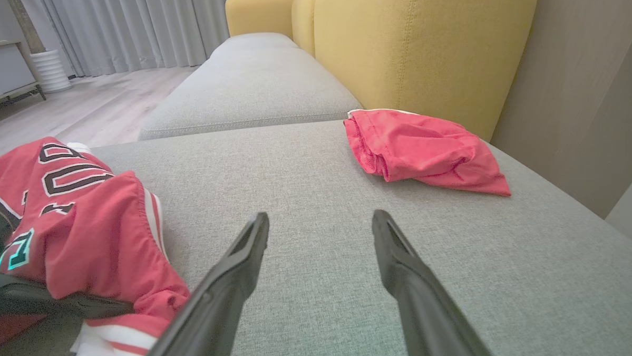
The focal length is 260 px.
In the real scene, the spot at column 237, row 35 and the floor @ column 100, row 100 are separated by fifty-two inches, point to point.
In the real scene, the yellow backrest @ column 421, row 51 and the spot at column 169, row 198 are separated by twenty-one inches, point to point.
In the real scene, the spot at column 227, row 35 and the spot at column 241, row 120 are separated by one hundred twenty-seven inches, point to point.
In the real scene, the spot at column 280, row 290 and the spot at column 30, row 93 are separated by one hundred forty-one inches, point to point.
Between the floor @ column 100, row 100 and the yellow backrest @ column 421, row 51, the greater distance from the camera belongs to the floor.
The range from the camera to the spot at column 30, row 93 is ninety-four inches.
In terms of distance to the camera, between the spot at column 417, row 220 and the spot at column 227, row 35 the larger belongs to the spot at column 227, row 35.
